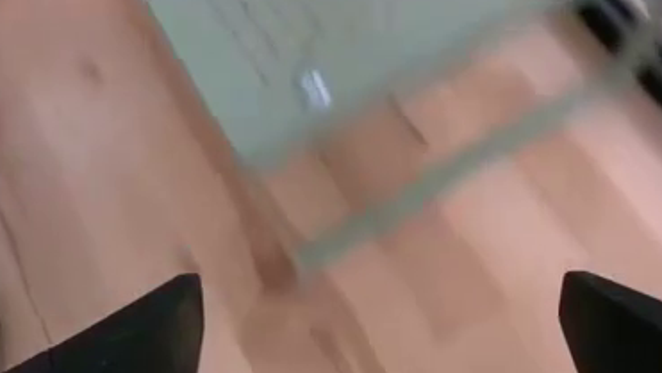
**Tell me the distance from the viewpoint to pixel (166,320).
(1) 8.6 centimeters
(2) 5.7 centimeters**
1

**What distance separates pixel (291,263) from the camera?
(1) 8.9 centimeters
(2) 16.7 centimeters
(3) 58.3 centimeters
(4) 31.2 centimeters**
4

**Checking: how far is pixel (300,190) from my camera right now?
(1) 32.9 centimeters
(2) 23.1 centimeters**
1

